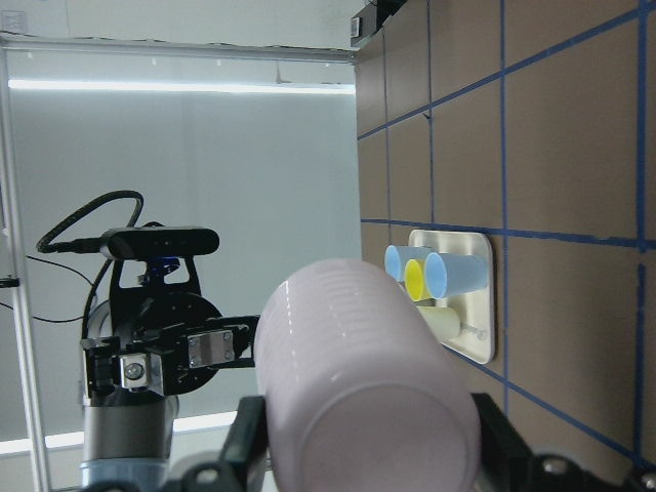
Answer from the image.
depth of the point at (x=147, y=38)
a. 0.16 m
b. 0.64 m
c. 0.32 m
d. 1.29 m
d. 1.29 m
delta depth the point at (x=558, y=433) vs the point at (x=625, y=23)?
a. 0.14 m
b. 0.09 m
a. 0.14 m
How much farther from the viewer is the point at (x=257, y=129) than the point at (x=628, y=198)?
a. 0.61 m
b. 1.31 m
b. 1.31 m
Give an estimate of the distance between the point at (x=558, y=433) and the point at (x=625, y=23).
a. 0.24 m
b. 0.51 m
b. 0.51 m
What depth does the camera see the point at (x=360, y=24) at?
a. 2.82 m
b. 0.61 m
c. 1.31 m
c. 1.31 m
i need the depth for the point at (x=98, y=46)
a. 1.25 m
b. 0.24 m
c. 0.73 m
d. 0.42 m
a. 1.25 m
